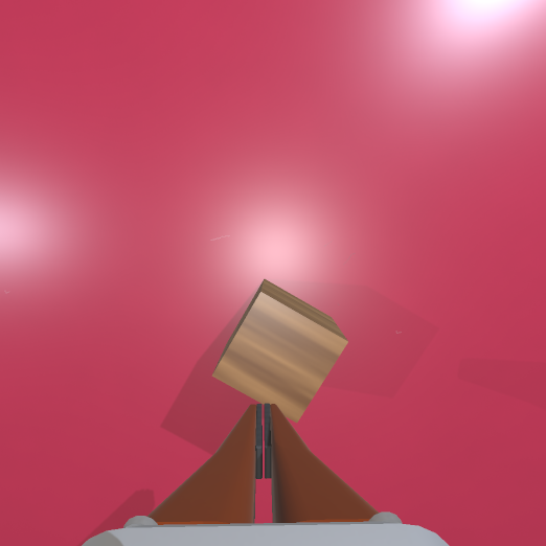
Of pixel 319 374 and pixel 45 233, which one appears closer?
pixel 319 374

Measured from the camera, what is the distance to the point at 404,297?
0.174m

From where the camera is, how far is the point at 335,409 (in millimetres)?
181

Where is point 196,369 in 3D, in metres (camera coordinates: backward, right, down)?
(-0.179, -0.042, 0.053)

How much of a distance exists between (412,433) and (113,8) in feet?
0.870

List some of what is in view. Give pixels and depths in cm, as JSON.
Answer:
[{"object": "cube", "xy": [280, 350], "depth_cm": 13.5}]

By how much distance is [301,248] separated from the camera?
0.172 m

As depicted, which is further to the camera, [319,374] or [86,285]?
[86,285]

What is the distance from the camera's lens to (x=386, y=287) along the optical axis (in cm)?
17.4

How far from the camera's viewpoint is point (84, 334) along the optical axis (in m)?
0.178

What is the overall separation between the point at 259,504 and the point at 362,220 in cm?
16.9

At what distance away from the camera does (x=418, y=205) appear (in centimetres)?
16.9

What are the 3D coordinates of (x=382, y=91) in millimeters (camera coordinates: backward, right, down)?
(-163, 53, -88)

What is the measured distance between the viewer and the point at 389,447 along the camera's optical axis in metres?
0.183

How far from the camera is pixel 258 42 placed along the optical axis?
0.161 metres

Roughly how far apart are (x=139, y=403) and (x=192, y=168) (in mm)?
130

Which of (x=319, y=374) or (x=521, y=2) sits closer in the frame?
(x=319, y=374)

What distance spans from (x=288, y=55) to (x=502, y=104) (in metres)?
0.106
